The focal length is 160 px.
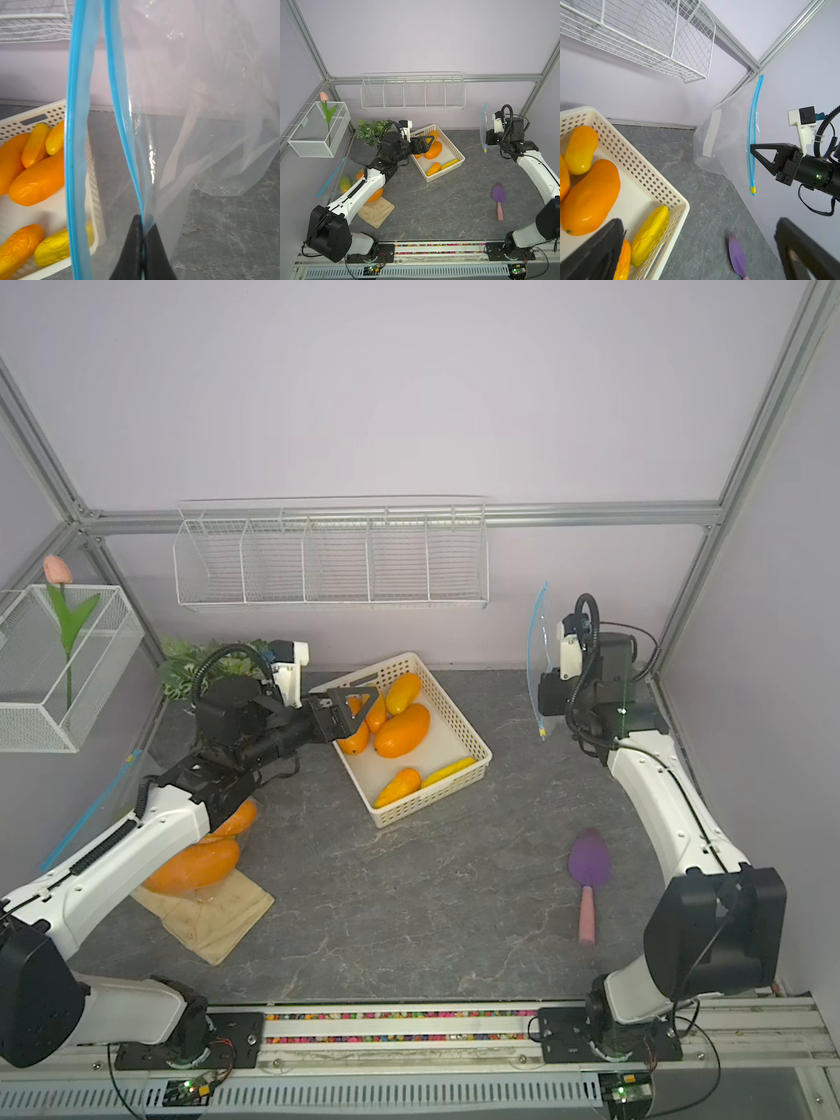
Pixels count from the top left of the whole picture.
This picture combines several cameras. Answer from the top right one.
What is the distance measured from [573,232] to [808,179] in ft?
1.35

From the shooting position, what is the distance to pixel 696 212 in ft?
1.66

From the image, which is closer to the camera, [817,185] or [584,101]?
[817,185]

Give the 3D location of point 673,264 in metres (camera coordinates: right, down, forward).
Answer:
(-0.063, 0.273, 0.369)

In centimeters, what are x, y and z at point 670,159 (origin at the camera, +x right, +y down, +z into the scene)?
(-10.9, 6.5, 57.4)

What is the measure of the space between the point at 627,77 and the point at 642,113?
0.529 feet

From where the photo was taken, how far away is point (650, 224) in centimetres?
34.6

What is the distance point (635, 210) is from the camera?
0.38m

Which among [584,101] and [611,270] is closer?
[611,270]

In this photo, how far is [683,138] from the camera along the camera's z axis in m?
0.70

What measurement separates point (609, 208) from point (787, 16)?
0.81 m

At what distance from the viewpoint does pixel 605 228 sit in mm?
81

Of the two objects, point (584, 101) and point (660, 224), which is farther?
point (584, 101)

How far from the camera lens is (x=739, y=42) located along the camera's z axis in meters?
0.53

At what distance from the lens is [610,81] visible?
1.393 feet

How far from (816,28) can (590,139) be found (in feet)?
2.82

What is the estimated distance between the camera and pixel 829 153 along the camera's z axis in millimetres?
278

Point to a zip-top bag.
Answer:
[731,135]
